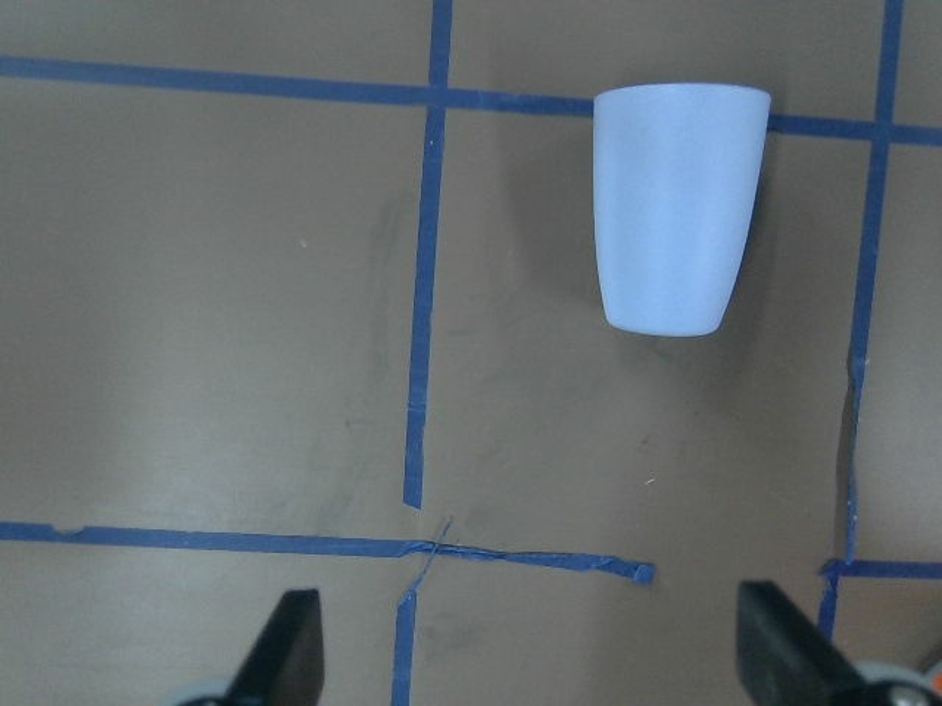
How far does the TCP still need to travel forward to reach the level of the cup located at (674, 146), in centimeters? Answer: Approx. 15.1 cm.
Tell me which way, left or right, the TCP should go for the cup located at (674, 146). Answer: Hmm, right.
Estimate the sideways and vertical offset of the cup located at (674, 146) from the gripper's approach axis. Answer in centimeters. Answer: Go 7.3 cm to the right and 13.3 cm up.
